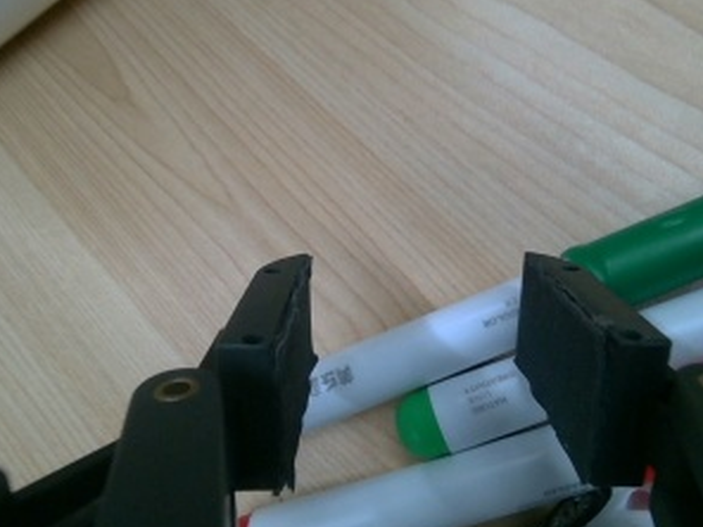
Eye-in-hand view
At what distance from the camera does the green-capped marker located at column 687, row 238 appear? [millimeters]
about 106 millimeters
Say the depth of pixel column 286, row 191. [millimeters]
about 141 millimeters
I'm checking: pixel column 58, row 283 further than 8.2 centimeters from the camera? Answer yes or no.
yes
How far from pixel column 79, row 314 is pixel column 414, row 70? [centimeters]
about 11.5 centimeters
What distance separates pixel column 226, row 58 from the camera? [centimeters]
about 15.3 centimeters
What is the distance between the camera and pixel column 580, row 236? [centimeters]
about 12.3 centimeters
